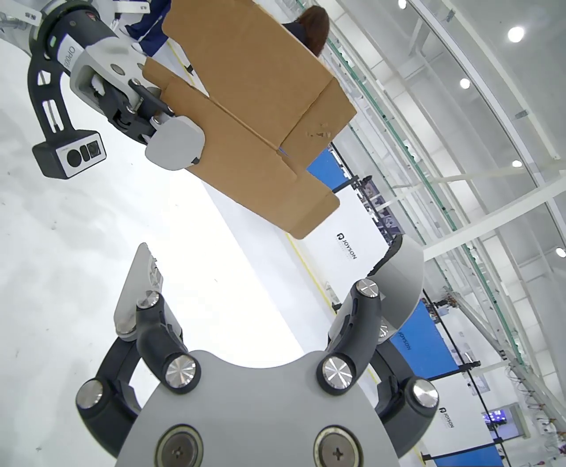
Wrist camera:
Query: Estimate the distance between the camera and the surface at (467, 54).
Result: Roughly 2.92 m from the viewpoint.
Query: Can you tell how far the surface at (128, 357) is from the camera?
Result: 0.08 m or so.
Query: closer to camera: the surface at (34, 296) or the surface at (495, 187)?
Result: Should be the surface at (34, 296).
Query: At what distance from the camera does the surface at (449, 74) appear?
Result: Close to 3.47 m.
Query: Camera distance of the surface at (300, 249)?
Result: I'd say 2.99 m.
